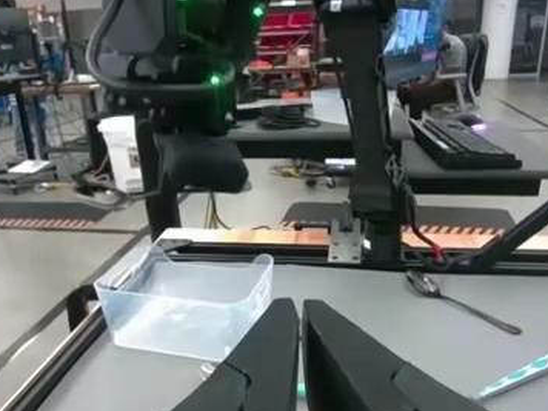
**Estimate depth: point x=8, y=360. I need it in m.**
2.03

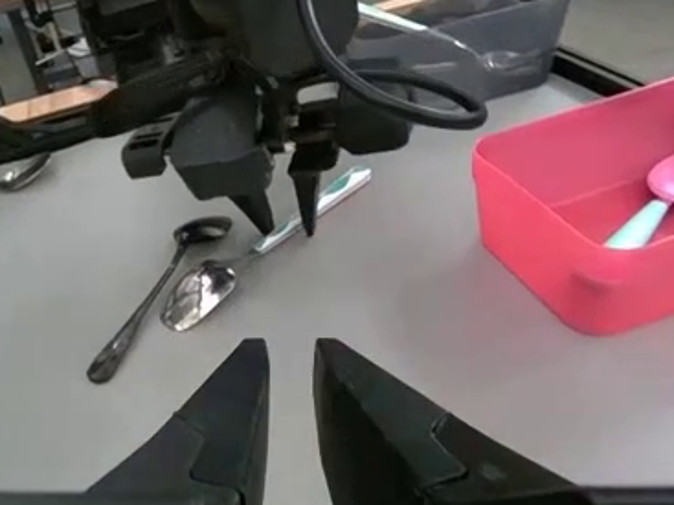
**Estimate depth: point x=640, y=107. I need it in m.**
0.41

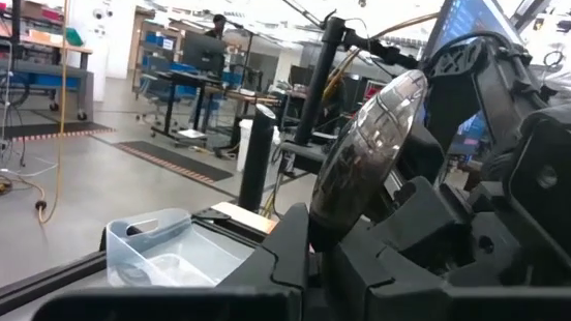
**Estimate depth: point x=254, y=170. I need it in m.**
2.05

